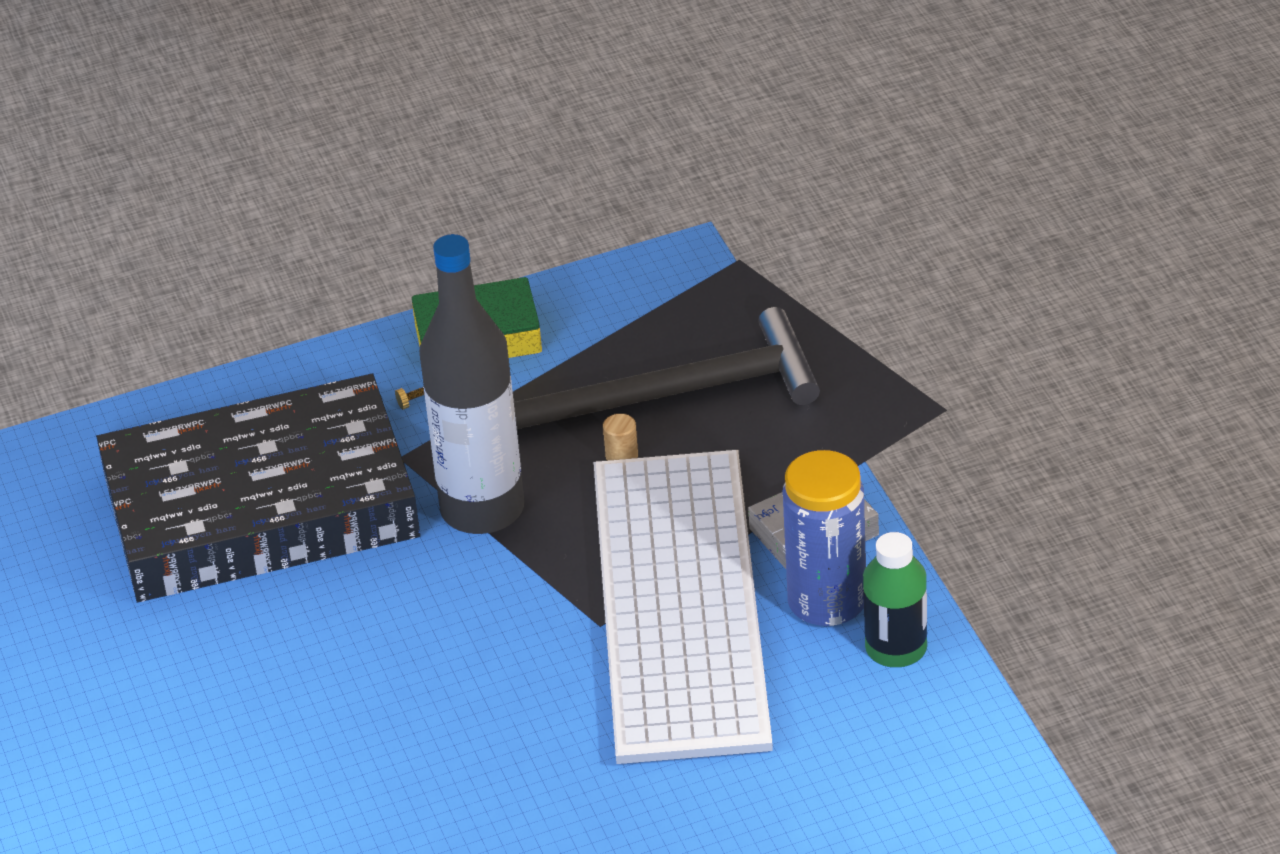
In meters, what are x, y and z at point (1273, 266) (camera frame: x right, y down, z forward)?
(0.769, -0.195, 4.740)

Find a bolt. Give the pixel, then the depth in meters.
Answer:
(408,396), 3.580 meters

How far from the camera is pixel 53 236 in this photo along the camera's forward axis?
492.1 cm

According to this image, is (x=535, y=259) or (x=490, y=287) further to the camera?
(x=535, y=259)

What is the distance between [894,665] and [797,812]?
0.594ft

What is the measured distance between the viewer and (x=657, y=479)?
11.383 ft

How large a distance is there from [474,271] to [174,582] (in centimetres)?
146.0

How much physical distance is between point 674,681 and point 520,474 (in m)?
0.275

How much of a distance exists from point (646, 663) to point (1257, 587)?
4.073 feet

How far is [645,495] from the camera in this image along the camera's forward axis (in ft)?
11.337

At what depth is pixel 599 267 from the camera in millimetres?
3716

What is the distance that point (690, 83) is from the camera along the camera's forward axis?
5075mm

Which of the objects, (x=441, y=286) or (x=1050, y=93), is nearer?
(x=441, y=286)

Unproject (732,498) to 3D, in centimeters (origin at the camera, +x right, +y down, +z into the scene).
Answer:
(8.2, 6.3, 344.6)

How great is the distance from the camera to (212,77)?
16.882 feet

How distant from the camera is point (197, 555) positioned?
3.400 meters

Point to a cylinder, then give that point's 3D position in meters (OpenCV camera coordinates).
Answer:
(620, 437), at (-0.017, 0.009, 3.484)

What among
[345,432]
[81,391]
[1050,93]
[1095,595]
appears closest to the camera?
[345,432]

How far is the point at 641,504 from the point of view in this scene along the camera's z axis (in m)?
3.450
